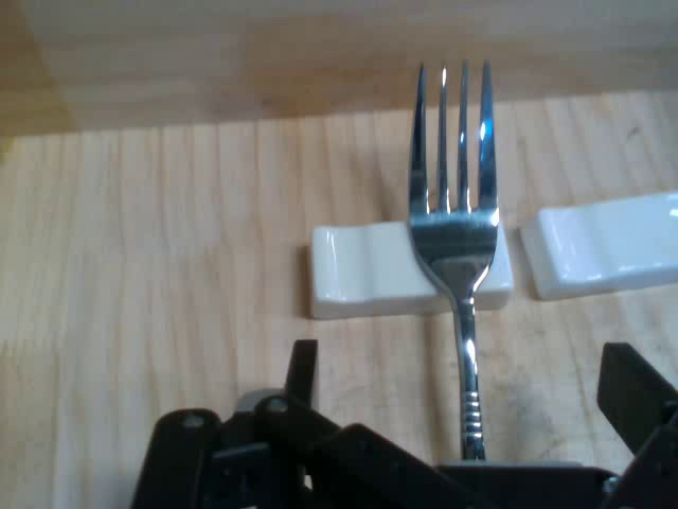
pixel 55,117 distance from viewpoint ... 0.26 m
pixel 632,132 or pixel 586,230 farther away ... pixel 632,132
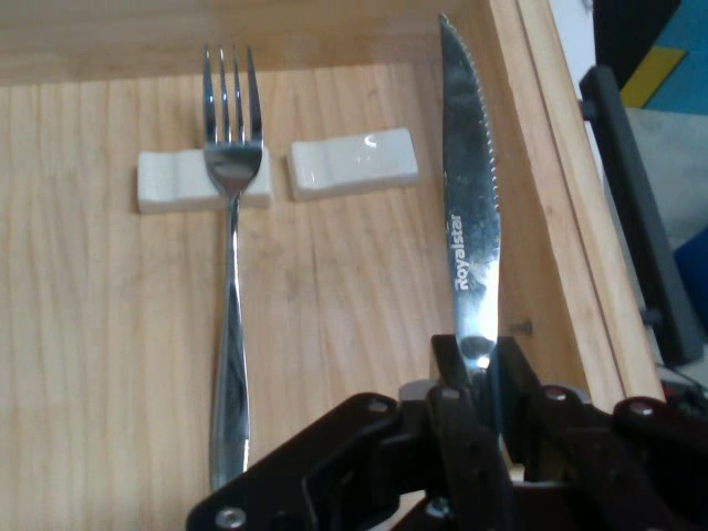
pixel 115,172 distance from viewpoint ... 0.39 m
